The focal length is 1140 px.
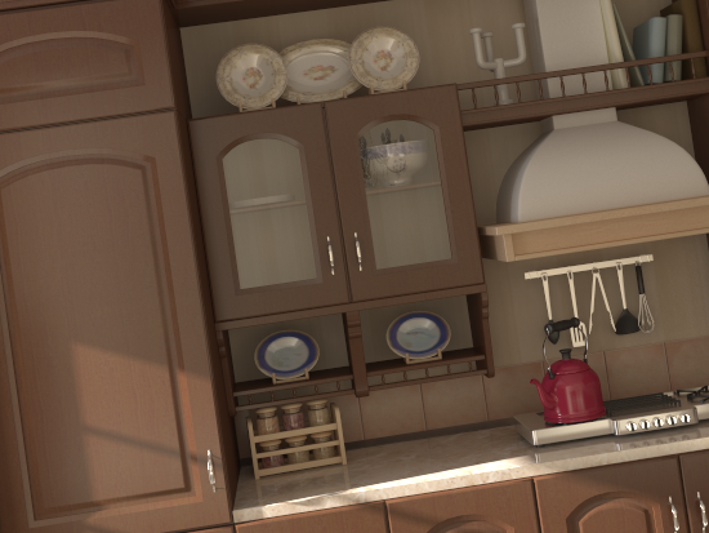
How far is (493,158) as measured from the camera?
12.1 feet

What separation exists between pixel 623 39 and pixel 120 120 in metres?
1.56

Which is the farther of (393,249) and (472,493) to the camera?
(393,249)

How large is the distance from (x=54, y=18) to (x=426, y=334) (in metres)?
1.46

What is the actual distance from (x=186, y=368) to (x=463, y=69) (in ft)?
4.47

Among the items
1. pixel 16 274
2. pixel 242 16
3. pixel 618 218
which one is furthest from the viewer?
pixel 242 16

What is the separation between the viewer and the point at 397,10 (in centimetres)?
366

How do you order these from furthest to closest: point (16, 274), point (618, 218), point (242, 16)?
point (242, 16) → point (618, 218) → point (16, 274)

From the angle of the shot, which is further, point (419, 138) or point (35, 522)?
point (419, 138)

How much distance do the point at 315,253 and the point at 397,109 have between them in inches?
19.4

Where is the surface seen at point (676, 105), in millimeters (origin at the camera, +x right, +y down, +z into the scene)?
(1053, -528, 3726)

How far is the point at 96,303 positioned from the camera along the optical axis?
3039mm

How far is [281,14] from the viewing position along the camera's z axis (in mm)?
3636

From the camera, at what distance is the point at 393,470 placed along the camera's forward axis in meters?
3.30

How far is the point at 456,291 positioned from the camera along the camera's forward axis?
339cm

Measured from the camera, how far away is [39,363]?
304cm

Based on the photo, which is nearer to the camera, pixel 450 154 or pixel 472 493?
pixel 472 493

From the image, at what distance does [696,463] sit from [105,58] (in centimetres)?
194

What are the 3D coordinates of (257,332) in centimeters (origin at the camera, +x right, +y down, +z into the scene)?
(-31, 21, 367)

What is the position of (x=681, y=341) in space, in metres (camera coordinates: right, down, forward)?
(1.06, 0.24, 3.74)

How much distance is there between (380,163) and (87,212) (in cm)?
88

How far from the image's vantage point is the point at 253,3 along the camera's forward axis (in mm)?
3384

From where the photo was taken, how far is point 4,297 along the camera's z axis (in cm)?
303
